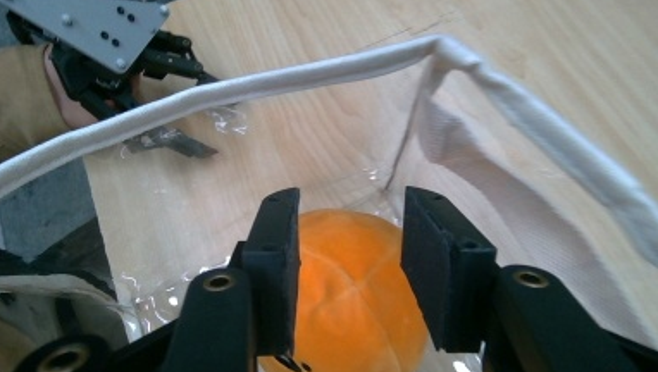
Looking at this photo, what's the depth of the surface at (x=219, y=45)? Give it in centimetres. Depth: 38.5 centimetres.
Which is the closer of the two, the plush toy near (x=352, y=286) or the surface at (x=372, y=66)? That's the surface at (x=372, y=66).
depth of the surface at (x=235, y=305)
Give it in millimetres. 63 millimetres from the camera.
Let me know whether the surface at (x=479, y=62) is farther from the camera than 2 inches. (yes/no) Yes.
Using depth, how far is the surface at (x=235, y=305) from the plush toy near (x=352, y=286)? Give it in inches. 4.4 inches
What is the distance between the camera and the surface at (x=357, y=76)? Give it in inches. Close to 4.9 inches.
